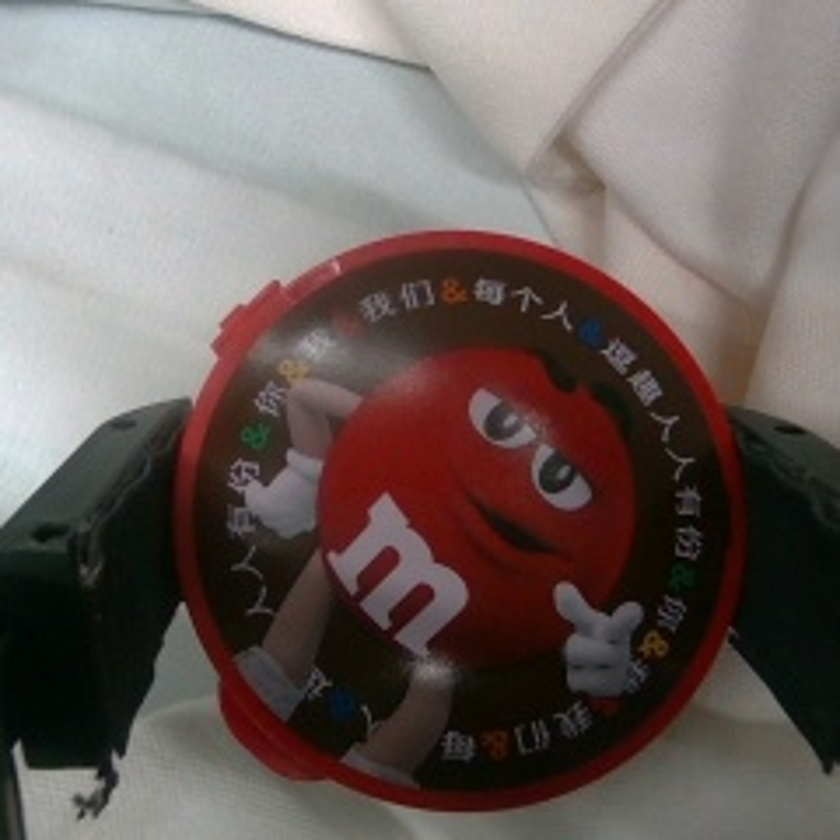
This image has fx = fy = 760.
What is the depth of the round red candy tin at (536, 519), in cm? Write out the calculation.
True size: about 6.2 cm
Endpoints: (176, 519), (740, 519)
Size in pixels = 740 - 176 = 564 px
Distance = focal length * true size / size in pixels = 760 * 6.2 / 564 = 8.4 cm
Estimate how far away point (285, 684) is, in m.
0.08
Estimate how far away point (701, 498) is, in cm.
8.4
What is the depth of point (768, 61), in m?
0.11
